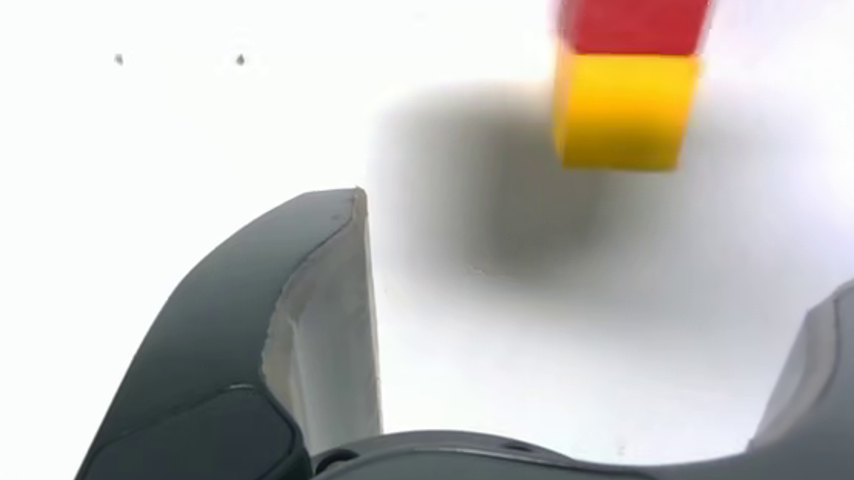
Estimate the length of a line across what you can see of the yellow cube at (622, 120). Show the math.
Physical span: about 3.9 cm
Edge pixels: (619, 168), (628, 56)
Span in the image = sqrt((628 - 619)^2 + (168 - 56)^2) = 112 px
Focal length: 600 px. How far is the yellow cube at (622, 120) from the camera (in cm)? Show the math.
Depth = focal length * physical span / span in the image = 600 * 3.9 / 112 = 20.9 cm
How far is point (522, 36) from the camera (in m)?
0.237
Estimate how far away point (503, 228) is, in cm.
27.6
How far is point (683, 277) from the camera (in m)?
0.272
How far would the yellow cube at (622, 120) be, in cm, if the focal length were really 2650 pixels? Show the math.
Depth = focal length * physical span / span in the image = 2650 * 3.9 / 112 = 92.3 cm
